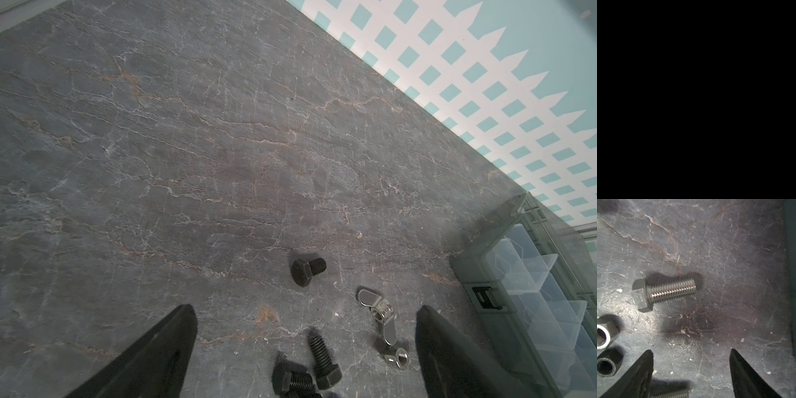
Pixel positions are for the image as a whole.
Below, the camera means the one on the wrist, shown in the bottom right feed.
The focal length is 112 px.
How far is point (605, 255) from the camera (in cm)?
9.9
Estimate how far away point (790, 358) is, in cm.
12.6
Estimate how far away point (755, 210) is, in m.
0.098
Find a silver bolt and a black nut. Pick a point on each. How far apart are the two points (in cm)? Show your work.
Silver bolt: pixel (666, 292), depth ≈ 9.2 cm
Black nut: pixel (604, 365), depth ≈ 11.0 cm
Difference across the image ≈ 9.3 cm
Depth difference = 11.0 - 9.2 = 1.8 cm
Total distance = √(difference across the image² + depth difference²) = √(9.3² + 1.8²) = 9.5 cm
